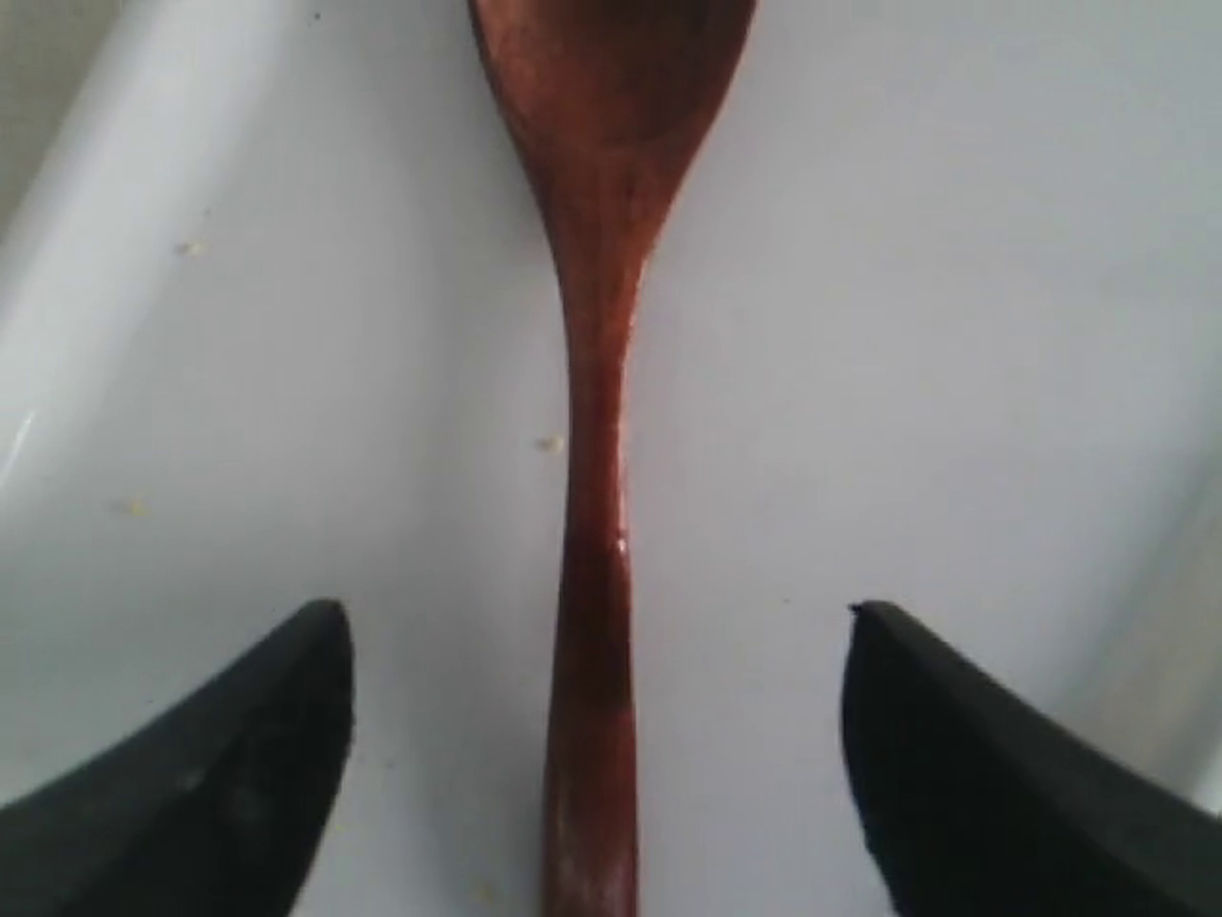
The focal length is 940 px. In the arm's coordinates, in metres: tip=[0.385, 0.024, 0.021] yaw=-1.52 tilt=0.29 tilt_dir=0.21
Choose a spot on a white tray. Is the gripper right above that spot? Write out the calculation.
White tray: at (955, 287)
Going straight down, the gripper lands at: (607, 622)
Gap right in the image ≈ 0.052 m
Gap up in the image ≈ 0.051 m
Image right, in the arm's axes = (cos(yaw), sin(yaw)) = (cos(-1.52), sin(-1.52)) = (0.051, -0.999)
Image up, in the arm's axes = (-sin(yaw), cos(yaw)) = (0.999, 0.051)
Move = gap right × image right + gap up × image up = 0.052 × (0.051, -0.999) + 0.051 × (0.999, 0.051) = (0.054, -0.049) m
Goal = tip + move = (0.385, 0.024) + (0.054, -0.049) = (0.439, -0.025) m
Distance to move = √(0.054² + (-0.049)²) = 0.073 m
Lined up (within 0.02 m)? 0.073 ≥ 0.02, so no
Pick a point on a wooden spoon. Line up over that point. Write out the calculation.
Wooden spoon: at (596, 480)
Going straight down, the gripper lands at: (607, 622)
Gap right in the image ≈ -0.002 m
Gap up in the image ≈ 0.021 m
Image right, in the arm's axes = (cos(yaw), sin(yaw)) = (cos(-1.52), sin(-1.52)) = (0.051, -0.999)
Image up, in the arm's axes = (-sin(yaw), cos(yaw)) = (0.999, 0.051)
Move = gap right × image right + gap up × image up = -0.002 × (0.051, -0.999) + 0.021 × (0.999, 0.051) = (0.021, 0.003) m
Goal = tip + move = (0.385, 0.024) + (0.021, 0.003) = (0.406, 0.027) m
Distance to move = √(0.021² + 0.003²) = 0.021 m
Already lined up (within 0.02 m)? 0.021 ≥ 0.02, so no
